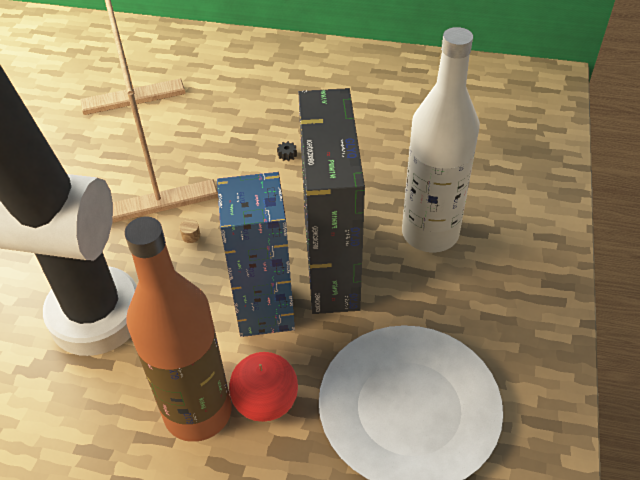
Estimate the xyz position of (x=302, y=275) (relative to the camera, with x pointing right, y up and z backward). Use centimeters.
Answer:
(-2.2, -4.5, -94.7)

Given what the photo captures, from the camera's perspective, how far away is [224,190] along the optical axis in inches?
30.39

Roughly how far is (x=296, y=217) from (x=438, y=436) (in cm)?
35.8

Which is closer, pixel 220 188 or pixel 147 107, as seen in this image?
pixel 220 188

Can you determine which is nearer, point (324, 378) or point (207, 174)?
point (324, 378)

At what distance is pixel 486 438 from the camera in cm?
78.5

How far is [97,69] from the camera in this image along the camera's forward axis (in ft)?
4.050

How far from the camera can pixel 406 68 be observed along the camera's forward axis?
1.220 meters

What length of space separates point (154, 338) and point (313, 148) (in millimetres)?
261

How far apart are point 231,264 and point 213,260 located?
0.187 metres

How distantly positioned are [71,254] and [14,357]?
21.0cm

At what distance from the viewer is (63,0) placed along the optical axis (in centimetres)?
135.0

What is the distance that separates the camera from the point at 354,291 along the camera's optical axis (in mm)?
878

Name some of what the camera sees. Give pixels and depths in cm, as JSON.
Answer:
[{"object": "cylinder", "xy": [190, 231], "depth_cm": 97.2}, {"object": "gear", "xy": [287, 151], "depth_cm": 107.7}]

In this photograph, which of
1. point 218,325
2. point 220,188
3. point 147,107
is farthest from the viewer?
point 147,107

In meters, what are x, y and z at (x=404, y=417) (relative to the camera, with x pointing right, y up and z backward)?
(0.092, -0.193, -0.813)

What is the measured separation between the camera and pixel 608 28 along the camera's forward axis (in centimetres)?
288.0

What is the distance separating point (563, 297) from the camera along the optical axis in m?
0.917
